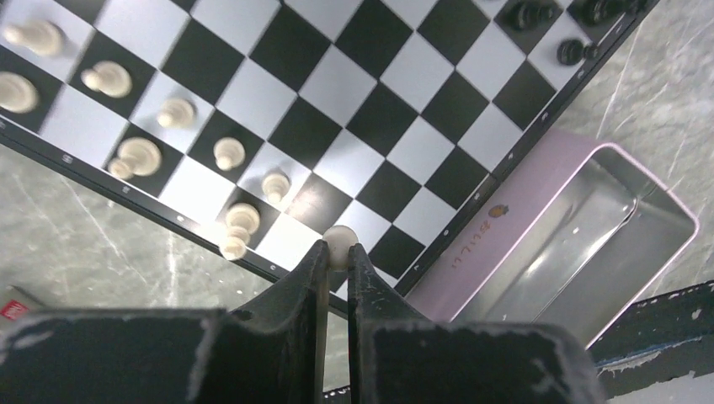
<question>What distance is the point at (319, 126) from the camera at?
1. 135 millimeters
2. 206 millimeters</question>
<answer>2</answer>
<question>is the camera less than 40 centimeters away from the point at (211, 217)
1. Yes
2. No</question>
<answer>1</answer>
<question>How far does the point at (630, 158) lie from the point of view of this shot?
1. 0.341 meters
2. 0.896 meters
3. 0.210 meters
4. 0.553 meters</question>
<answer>3</answer>
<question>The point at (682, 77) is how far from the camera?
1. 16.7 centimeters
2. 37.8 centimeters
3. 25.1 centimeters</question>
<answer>3</answer>
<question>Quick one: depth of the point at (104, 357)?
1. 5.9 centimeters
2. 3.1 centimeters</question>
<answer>2</answer>
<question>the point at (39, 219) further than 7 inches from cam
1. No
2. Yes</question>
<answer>2</answer>
